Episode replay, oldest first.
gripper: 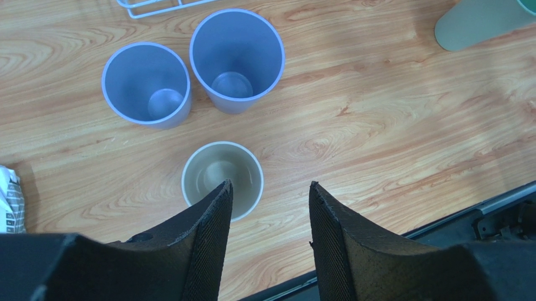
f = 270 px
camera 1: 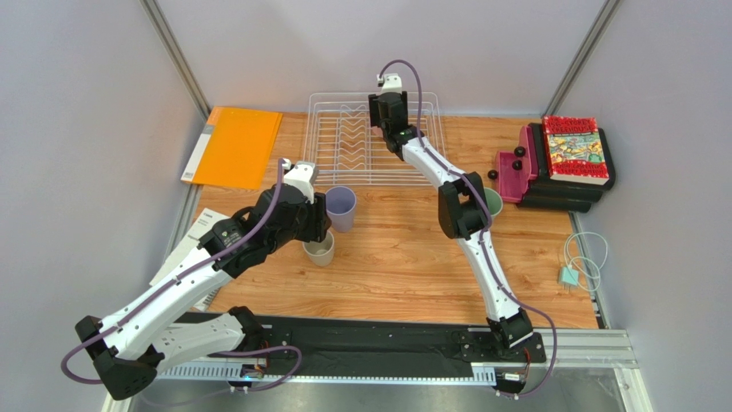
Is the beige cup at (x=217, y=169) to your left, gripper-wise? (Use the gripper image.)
yes
